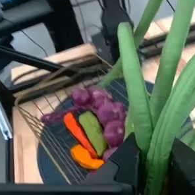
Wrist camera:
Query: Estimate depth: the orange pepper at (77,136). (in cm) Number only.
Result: 51.2
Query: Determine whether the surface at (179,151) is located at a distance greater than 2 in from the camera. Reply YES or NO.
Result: YES.
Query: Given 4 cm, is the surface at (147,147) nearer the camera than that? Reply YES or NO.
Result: NO.
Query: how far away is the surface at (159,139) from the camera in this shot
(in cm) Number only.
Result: 8.2
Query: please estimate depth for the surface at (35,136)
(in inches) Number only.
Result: 22.8
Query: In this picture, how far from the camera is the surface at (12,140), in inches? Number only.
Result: 23.3
